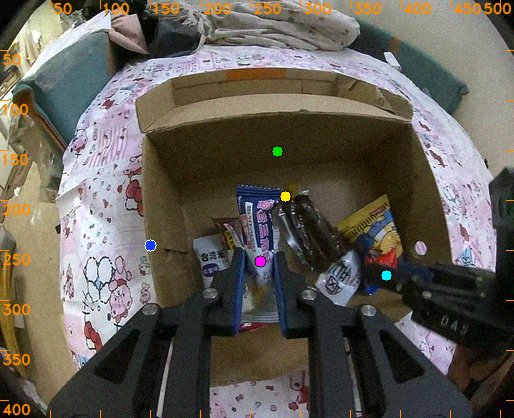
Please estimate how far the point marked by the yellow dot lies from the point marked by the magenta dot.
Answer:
121 millimetres.
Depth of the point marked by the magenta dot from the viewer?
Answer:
109 millimetres.
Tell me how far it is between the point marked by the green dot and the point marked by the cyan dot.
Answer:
153 millimetres.
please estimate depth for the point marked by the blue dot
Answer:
103 millimetres.
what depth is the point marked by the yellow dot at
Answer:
219 millimetres.
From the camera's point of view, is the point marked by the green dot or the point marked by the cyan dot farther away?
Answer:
The point marked by the green dot.
